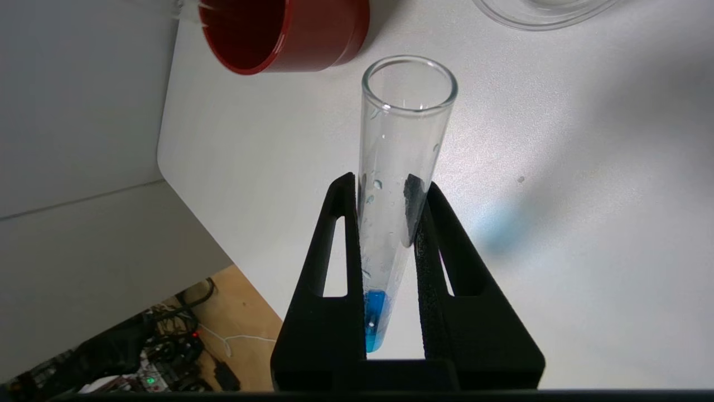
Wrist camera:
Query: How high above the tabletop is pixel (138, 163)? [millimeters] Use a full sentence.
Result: Measured up from the tabletop, pixel (138, 163) is at 27 mm.
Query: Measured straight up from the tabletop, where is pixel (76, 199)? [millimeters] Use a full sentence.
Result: Measured up from the tabletop, pixel (76, 199) is at 100 mm.
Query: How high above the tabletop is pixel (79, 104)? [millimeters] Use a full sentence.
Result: Measured up from the tabletop, pixel (79, 104) is at 95 mm.
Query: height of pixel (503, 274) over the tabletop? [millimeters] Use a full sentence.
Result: Measured up from the tabletop, pixel (503, 274) is at 0 mm.
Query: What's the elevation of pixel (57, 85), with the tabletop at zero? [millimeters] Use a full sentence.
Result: Relative to the tabletop, the height of pixel (57, 85) is 114 mm.
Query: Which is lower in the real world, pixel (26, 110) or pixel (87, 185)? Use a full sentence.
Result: Of pixel (26, 110) and pixel (87, 185), pixel (87, 185) is lower.
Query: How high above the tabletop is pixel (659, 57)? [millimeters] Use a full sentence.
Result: Pixel (659, 57) is 0 mm above the tabletop.
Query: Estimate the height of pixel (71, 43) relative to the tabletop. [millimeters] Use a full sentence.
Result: Pixel (71, 43) is 101 mm above the tabletop.
